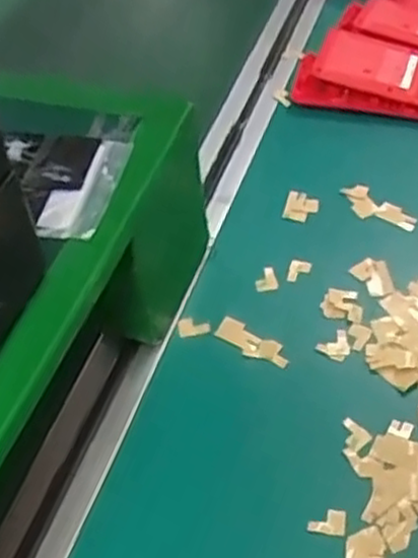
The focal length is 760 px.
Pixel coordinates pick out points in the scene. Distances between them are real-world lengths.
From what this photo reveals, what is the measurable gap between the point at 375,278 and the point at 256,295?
0.07 m

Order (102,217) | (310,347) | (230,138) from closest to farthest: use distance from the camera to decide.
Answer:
(102,217)
(310,347)
(230,138)

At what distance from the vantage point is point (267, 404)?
17.71 inches

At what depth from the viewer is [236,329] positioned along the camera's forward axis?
44.8 centimetres

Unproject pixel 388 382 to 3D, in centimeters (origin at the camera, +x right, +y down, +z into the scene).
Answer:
(10.0, 5.8, 41.3)

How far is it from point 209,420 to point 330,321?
0.317 ft

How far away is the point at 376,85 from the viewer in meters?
0.57

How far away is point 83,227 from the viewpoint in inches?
13.91

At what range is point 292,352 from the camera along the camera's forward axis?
1.431 ft

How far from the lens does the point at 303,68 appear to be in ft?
1.92

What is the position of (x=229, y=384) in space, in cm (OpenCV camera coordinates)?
(1.2, 6.3, 45.1)

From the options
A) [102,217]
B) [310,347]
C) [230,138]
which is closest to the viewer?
[102,217]

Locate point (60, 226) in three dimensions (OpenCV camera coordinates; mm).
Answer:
(-68, -24, 359)

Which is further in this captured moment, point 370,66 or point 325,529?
point 370,66

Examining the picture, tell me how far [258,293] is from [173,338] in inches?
2.31

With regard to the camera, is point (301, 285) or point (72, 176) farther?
point (301, 285)

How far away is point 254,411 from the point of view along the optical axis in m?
0.45

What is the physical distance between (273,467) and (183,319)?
0.351 feet

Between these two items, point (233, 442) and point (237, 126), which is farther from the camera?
point (237, 126)

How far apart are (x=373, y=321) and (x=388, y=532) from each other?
131 mm

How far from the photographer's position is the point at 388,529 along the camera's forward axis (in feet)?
1.17

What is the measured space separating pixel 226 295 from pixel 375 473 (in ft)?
0.48

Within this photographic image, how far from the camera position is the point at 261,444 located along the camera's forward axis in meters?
0.46
